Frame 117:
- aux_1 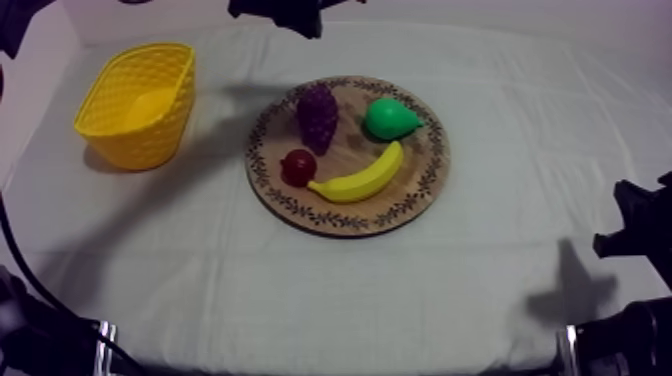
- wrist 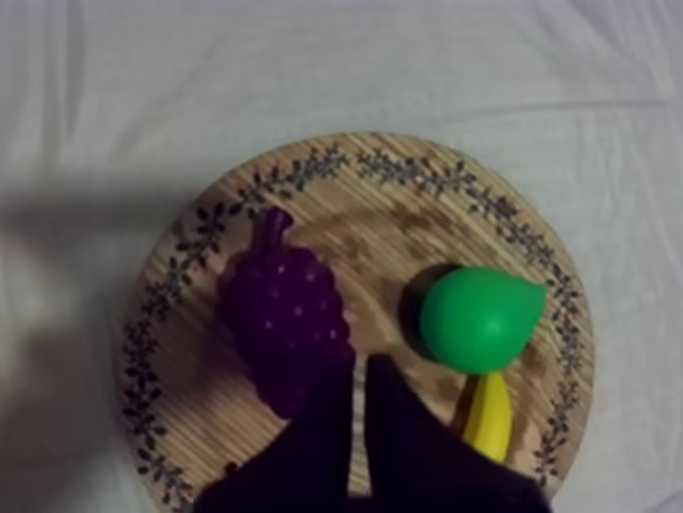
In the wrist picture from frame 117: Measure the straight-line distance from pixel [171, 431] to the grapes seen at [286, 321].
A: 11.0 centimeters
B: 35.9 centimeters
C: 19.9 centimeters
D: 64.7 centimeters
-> A
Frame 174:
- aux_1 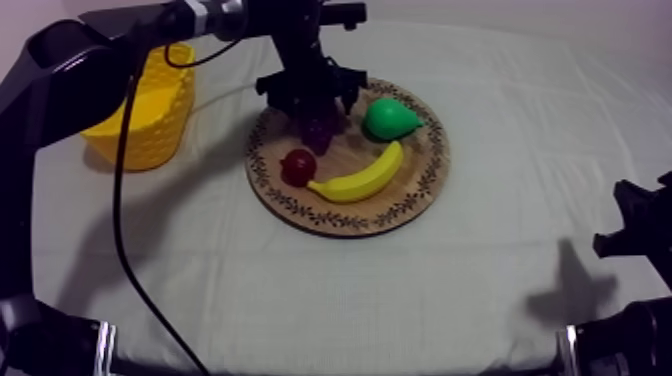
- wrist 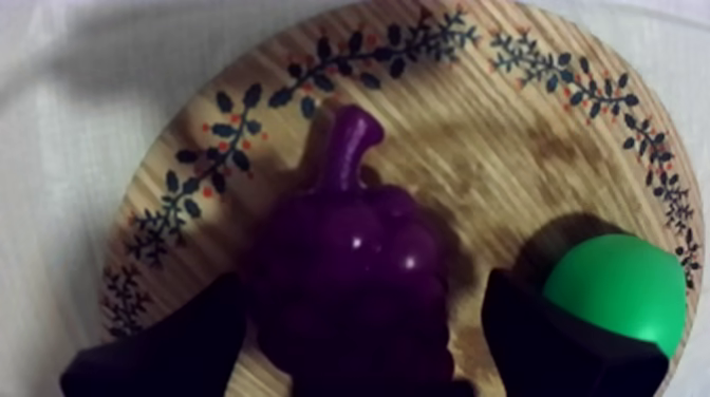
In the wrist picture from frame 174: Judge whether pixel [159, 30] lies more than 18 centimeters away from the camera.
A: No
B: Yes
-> A
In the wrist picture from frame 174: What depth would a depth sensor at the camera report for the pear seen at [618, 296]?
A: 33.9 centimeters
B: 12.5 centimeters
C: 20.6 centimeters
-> B
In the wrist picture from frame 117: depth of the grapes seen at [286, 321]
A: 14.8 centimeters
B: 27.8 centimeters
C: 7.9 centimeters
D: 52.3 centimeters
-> B
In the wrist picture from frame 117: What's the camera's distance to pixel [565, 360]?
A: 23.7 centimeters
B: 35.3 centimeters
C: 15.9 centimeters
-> B
